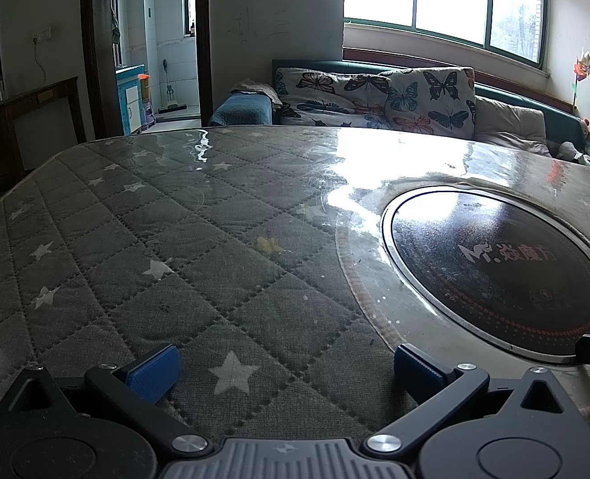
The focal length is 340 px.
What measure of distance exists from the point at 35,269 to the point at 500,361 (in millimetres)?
335

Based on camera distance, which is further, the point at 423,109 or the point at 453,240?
the point at 423,109

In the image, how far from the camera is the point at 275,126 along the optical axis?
53.6 centimetres

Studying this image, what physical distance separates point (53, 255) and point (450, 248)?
1.085 feet

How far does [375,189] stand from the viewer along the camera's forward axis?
13.38 inches

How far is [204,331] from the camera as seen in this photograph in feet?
0.561

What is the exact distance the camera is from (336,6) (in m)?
1.682

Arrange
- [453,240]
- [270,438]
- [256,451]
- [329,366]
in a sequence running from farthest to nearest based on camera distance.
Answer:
1. [453,240]
2. [329,366]
3. [270,438]
4. [256,451]

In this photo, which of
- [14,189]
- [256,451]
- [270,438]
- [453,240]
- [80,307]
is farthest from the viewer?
[14,189]

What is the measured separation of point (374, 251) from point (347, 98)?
1.658 meters

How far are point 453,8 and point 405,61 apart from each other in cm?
97.0

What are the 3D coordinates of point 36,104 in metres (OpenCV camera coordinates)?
(-1.456, -0.820, 1.372)

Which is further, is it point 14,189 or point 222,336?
point 14,189

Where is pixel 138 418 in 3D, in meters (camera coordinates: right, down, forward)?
(-0.038, 0.042, 0.066)

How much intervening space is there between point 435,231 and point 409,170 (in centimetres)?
14.2

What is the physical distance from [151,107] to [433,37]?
2952 mm

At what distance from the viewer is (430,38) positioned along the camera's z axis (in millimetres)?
2241

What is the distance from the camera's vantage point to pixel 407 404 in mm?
137

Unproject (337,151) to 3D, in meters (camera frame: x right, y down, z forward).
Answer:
(0.056, -0.118, 0.434)

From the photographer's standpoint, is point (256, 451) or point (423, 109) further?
point (423, 109)

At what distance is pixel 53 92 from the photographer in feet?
4.972

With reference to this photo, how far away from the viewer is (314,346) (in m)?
0.167

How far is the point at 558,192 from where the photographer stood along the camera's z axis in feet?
1.318
